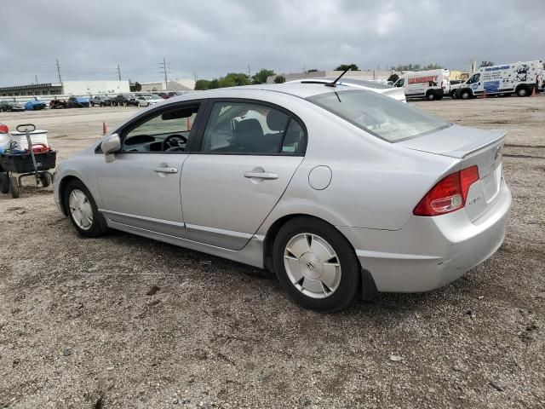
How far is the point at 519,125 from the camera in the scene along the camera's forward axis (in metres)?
14.5

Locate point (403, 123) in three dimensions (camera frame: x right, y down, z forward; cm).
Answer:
(97, -61, 333)

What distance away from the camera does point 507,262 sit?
12.3 feet

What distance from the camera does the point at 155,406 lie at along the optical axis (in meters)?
2.34

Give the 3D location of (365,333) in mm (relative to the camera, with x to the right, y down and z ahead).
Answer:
(601, 832, 2877)

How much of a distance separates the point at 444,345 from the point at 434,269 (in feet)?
1.63

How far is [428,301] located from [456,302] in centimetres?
18

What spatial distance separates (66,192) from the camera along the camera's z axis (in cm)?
508

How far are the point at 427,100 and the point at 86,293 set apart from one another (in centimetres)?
3939

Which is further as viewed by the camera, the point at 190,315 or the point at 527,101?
the point at 527,101

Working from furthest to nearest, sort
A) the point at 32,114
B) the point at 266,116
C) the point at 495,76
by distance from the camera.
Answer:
the point at 32,114, the point at 495,76, the point at 266,116

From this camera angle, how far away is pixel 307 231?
2.96 meters

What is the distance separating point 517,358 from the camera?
254cm

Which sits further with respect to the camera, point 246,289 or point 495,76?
point 495,76

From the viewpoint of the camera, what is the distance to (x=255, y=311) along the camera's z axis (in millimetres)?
3230

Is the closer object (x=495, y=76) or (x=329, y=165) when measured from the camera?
(x=329, y=165)

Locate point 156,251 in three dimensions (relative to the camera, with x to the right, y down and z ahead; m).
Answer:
(-1.17, 0.47, 4.47)

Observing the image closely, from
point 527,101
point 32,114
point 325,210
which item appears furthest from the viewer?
point 32,114

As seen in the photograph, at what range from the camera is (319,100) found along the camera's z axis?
10.6 ft

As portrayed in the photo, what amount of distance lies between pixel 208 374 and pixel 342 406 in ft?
2.58

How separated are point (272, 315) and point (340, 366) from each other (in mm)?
721

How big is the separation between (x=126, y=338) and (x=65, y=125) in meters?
24.8

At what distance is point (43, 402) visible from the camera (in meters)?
2.41
